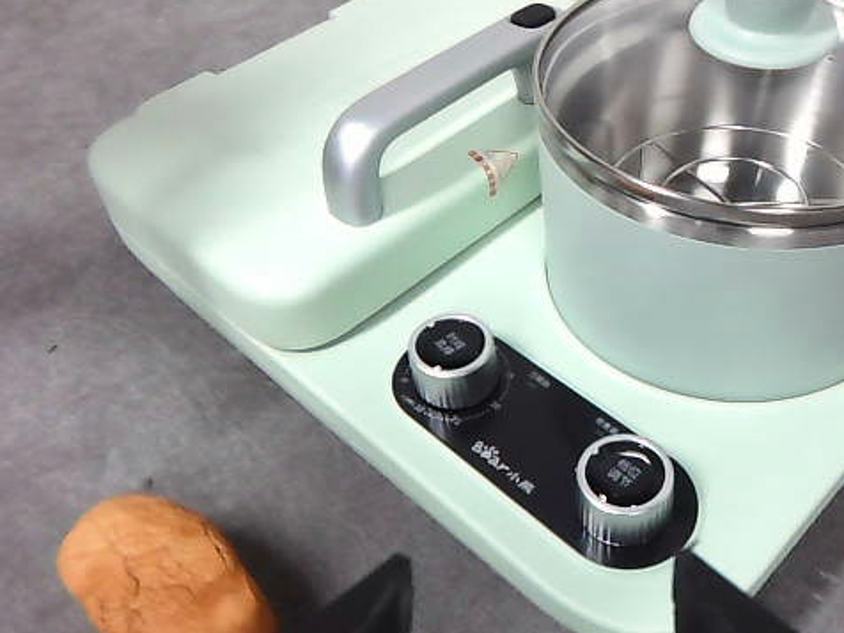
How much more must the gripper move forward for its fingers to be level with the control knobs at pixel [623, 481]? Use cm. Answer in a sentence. In the gripper's forward direction, the gap from the tips to the control knobs at pixel [623, 481] measures 13.3 cm.
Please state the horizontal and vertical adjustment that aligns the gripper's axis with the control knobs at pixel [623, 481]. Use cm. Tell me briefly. Move 2.7 cm to the right and 5.3 cm down.
